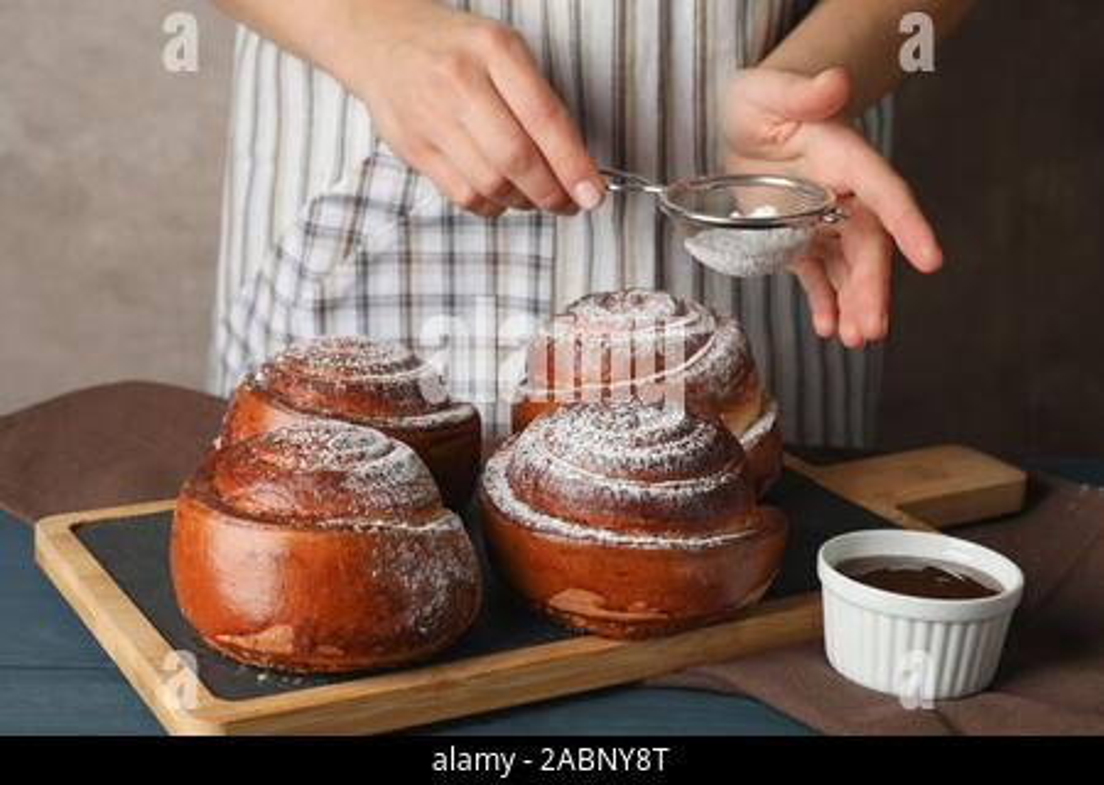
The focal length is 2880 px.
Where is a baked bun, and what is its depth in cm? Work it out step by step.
Pixel: (322, 553)
Edges: (172, 526), (479, 580)
Size in the image = sqrt((479 - 172)**2 + (580 - 526)**2) = 312 px
Actual size ~ 10.9 cm
Depth = focal length * actual size / size in the image = 2880 * 10.9 / 312 = 100.6 cm
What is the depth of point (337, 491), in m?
1.02
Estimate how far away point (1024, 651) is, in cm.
107.1
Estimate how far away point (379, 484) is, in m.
1.02
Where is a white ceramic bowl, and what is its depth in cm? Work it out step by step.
Pixel: (913, 621)
Edges: (825, 599), (1004, 636)
Size in the image = sqrt((1004 - 825)**2 + (636 - 599)**2) = 183 px
Actual size ~ 6.5 cm
Depth = focal length * actual size / size in the image = 2880 * 6.5 / 183 = 102.3 cm
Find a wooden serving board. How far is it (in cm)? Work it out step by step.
Pixel: (491, 653)
Edges: (116, 661), (1021, 499)
Size in the image = sqrt((1021 - 116)**2 + (661 - 499)**2) = 919 px
Actual size ~ 33.6 cm
Depth = focal length * actual size / size in the image = 2880 * 33.6 / 919 = 105.3 cm
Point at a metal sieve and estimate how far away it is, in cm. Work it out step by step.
Pixel: (739, 217)
Edges: (607, 187), (842, 219)
Size in the image = sqrt((842 - 607)**2 + (219 - 187)**2) = 237 px
Actual size ~ 9.9 cm
Depth = focal length * actual size / size in the image = 2880 * 9.9 / 237 = 120.3 cm
